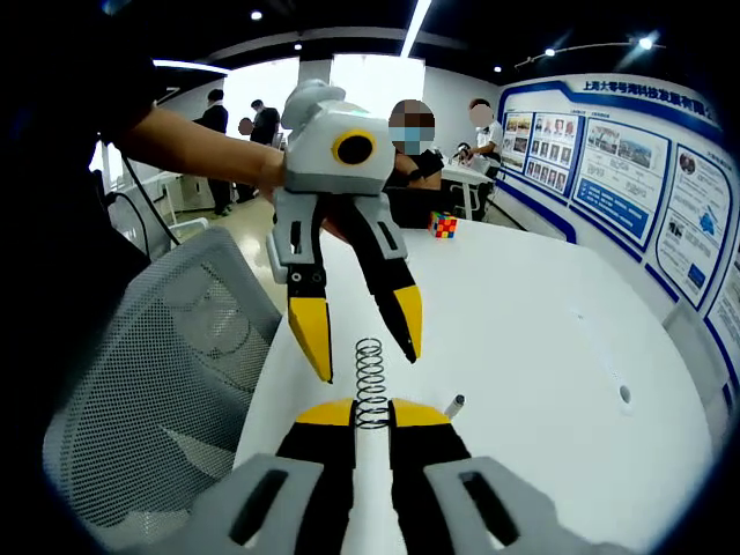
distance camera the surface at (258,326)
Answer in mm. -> Approximately 321 millimeters
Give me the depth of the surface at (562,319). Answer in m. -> Approximately 0.386 meters
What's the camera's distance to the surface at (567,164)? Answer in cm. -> Approximately 192.8 centimeters
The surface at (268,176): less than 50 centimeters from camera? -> Yes
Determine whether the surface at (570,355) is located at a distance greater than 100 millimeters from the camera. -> Yes
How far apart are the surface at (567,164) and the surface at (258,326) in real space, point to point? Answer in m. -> Approximately 3.275 meters
